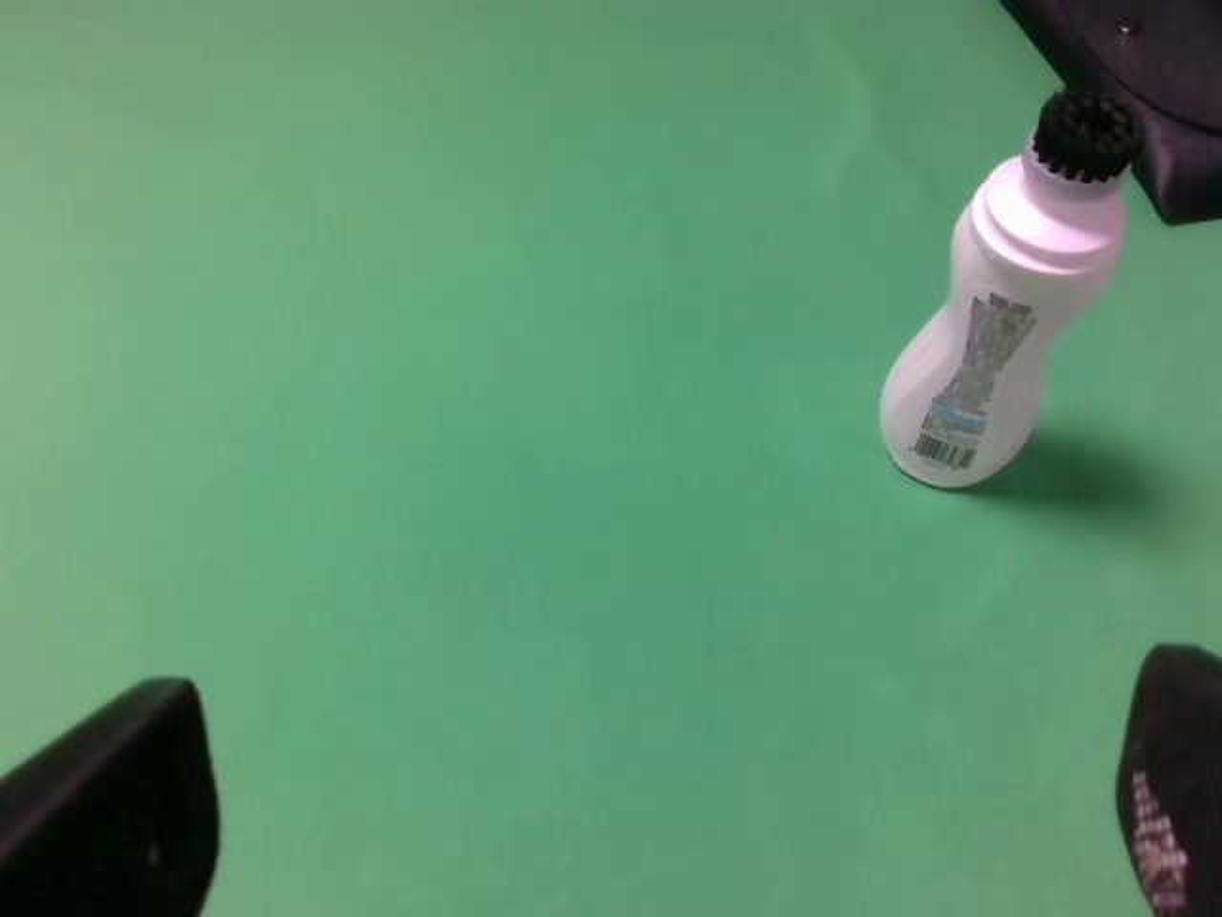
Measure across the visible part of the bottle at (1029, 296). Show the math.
True size: about 3.5 cm
Edge pixels: (951, 258), (1072, 318)
Apparent size = sqrt((1072 - 951)^2 + (318 - 258)^2) = 135 px
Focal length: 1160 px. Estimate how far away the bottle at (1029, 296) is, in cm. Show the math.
Distance from the camera = focal length * true size / apparent size = 1160 * 3.5 / 135 = 30.1 cm
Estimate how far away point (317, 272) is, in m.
0.421
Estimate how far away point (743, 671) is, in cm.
35.0
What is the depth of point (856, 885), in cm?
32.0
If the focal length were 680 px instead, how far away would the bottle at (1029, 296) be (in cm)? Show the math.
Distance from the camera = focal length * true size / apparent size = 680 * 3.5 / 135 = 17.6 cm
